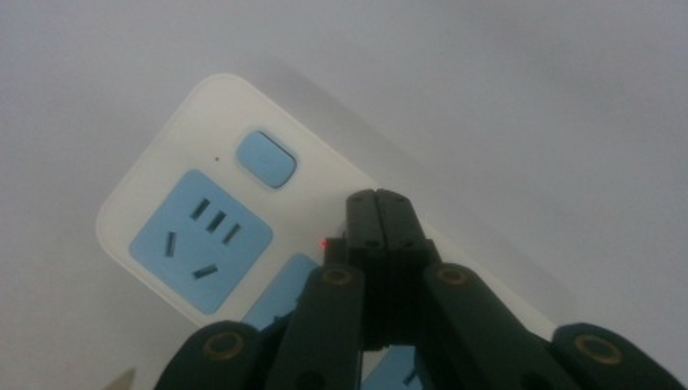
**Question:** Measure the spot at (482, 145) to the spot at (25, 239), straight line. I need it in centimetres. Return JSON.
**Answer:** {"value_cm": 18.4}

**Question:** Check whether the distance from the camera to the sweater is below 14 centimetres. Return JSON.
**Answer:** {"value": null}

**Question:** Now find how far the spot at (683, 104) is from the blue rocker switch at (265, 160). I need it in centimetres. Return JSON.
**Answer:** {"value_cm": 16.6}

